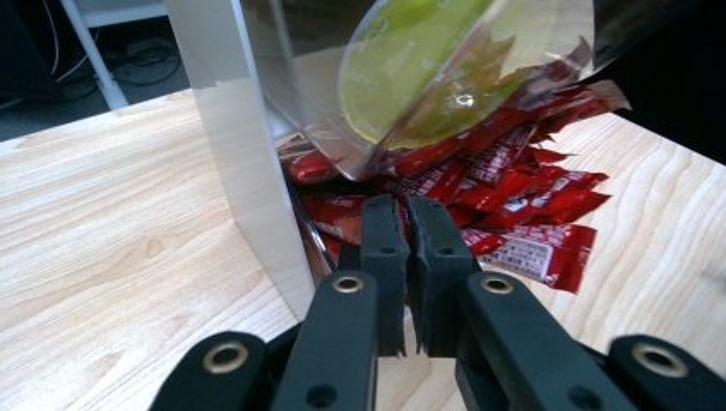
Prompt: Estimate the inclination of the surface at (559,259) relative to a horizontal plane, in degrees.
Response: ~22 degrees

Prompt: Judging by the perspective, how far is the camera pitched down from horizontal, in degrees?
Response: ~47 degrees

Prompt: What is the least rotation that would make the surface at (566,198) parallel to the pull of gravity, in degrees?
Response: ~67 degrees

